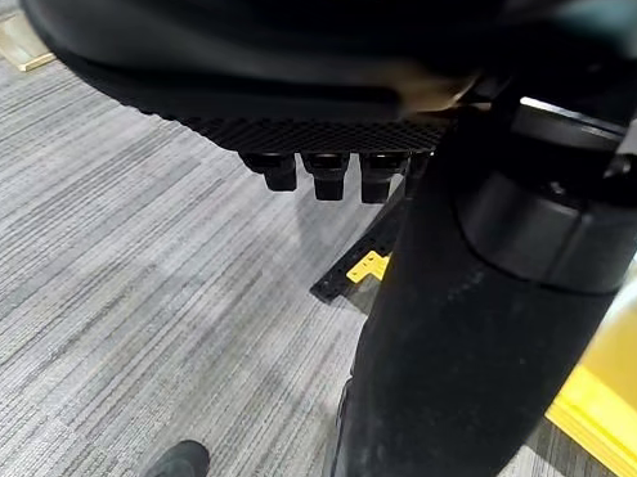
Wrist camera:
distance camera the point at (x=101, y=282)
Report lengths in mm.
595
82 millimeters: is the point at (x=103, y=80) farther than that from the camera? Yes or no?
No
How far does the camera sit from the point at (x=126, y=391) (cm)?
54.7
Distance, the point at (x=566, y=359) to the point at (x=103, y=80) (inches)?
3.3
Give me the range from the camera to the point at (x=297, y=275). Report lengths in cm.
71.0
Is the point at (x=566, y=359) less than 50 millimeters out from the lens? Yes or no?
No
